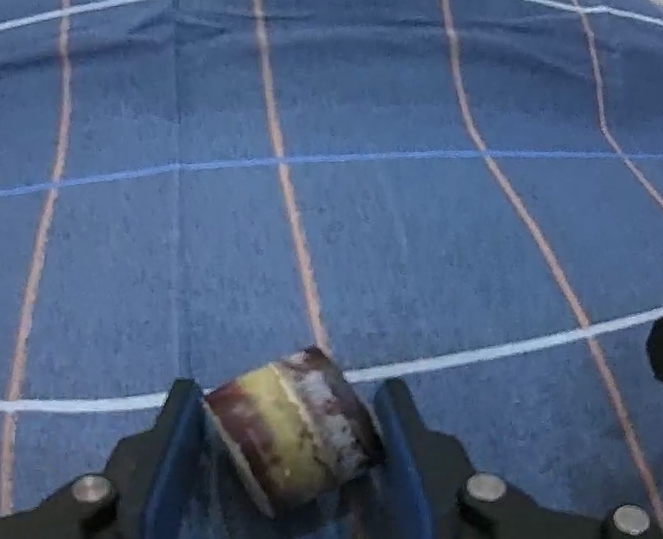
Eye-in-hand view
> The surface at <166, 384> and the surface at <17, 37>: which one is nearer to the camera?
the surface at <166, 384>
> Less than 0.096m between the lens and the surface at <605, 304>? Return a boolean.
false
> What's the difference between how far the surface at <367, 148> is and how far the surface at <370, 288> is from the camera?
around 0.044m
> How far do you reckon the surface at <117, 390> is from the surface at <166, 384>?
around 0.014m
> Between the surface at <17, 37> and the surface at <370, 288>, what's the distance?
around 0.193m
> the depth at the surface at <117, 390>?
around 0.125m
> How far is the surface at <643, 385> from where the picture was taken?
around 0.142m
